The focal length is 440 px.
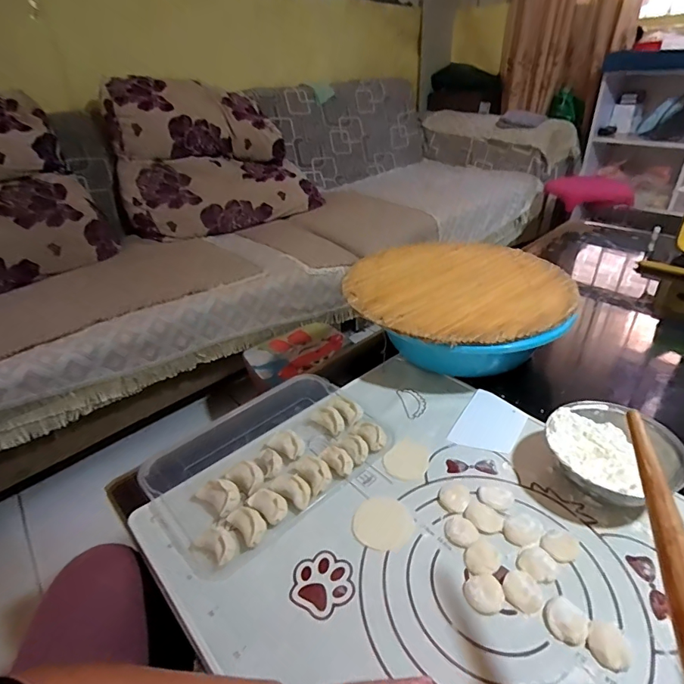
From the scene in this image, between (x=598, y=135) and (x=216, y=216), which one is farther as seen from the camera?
(x=598, y=135)

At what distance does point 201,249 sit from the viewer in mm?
1527

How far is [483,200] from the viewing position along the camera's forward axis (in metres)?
1.950

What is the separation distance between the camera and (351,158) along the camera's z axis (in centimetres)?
229.9

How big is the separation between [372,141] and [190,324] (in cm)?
166.7

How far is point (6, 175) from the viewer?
110.8 cm

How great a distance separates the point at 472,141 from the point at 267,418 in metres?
2.166

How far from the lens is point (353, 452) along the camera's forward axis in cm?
60.9

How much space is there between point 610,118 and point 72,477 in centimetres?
278.2

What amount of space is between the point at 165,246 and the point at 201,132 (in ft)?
1.364

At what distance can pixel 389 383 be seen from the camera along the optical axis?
2.534 feet

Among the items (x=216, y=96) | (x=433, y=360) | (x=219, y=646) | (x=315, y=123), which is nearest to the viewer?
(x=219, y=646)

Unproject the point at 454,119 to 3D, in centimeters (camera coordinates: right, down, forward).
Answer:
(61.6, -121.8, 242.2)

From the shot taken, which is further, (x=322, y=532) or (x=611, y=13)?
(x=611, y=13)

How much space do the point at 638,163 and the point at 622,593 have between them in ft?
8.253

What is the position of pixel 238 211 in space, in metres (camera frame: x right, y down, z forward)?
(-0.384, -0.485, 1.641)

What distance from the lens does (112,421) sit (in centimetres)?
118.5

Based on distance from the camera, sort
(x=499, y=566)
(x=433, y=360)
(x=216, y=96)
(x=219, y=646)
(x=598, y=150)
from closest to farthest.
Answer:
1. (x=219, y=646)
2. (x=499, y=566)
3. (x=433, y=360)
4. (x=216, y=96)
5. (x=598, y=150)

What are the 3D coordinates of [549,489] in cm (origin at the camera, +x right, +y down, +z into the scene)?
(26.7, 18.9, 56.7)

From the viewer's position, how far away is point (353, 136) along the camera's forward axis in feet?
7.449

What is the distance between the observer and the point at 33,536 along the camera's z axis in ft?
3.819

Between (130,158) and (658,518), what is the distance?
1.606 metres

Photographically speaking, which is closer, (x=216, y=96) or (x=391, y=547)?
(x=391, y=547)
